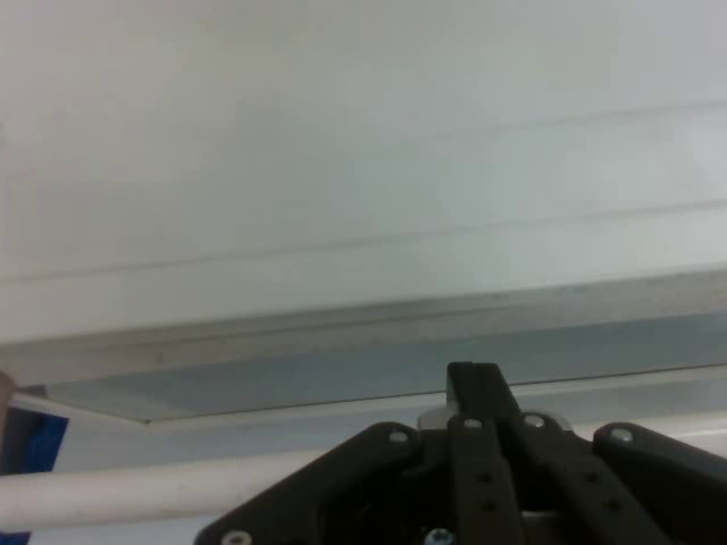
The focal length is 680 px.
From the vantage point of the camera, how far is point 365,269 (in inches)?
8.42

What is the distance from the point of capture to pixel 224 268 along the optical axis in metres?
0.22

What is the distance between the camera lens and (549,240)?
0.21m

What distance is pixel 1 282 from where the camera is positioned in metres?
0.22
